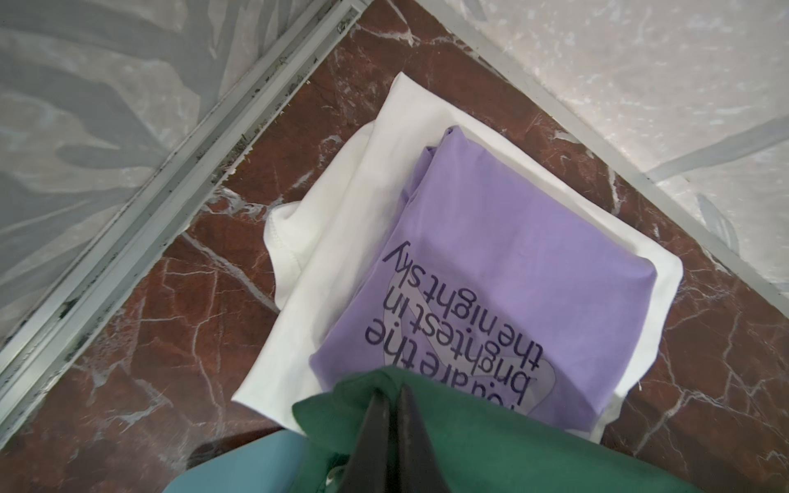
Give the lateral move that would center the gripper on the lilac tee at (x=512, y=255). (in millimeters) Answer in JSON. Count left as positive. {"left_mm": -87}
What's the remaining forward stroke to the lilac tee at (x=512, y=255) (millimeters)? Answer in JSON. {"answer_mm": 110}
